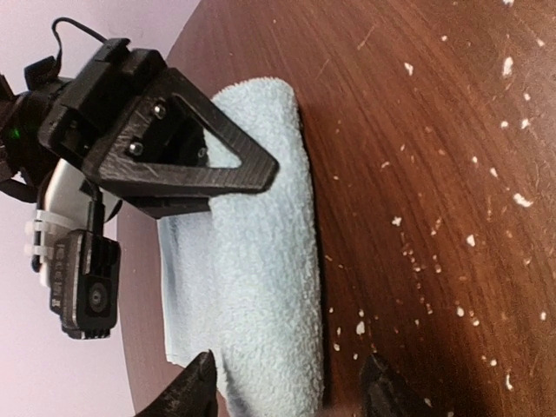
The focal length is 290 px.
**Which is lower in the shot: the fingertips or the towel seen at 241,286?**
the fingertips

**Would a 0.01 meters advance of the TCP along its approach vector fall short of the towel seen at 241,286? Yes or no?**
yes

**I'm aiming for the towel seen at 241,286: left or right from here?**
left

